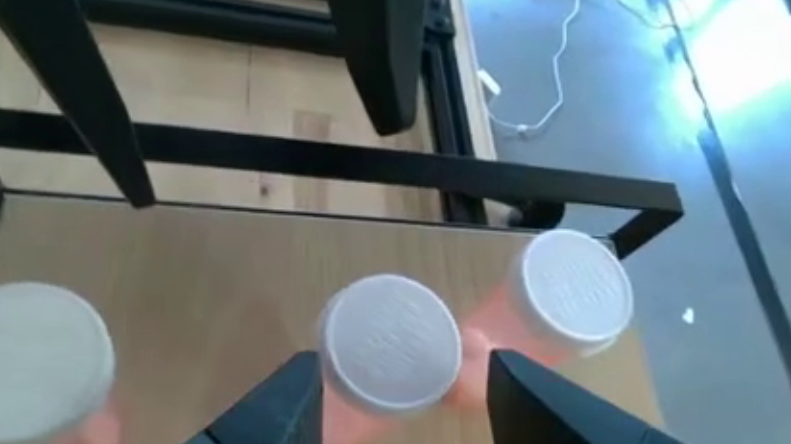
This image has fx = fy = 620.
- How far is the pink bottle seen at (555, 314) from the end of the gripper fingers, in millimeters?
- 35 millimeters.
- For alignment with the white cap seen at (18, 371), what lateral step should the arm take, in millimeters?
- Left by 63 millimeters.
